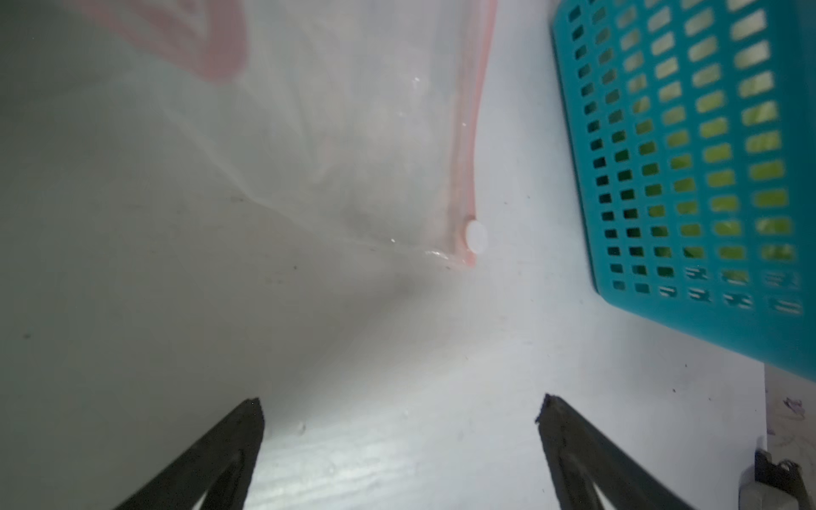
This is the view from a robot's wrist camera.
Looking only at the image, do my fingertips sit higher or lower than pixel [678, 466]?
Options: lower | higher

higher

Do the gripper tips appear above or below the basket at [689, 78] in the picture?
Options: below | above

below

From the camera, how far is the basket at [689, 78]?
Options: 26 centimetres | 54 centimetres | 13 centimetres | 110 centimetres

13 centimetres

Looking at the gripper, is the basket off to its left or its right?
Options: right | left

right

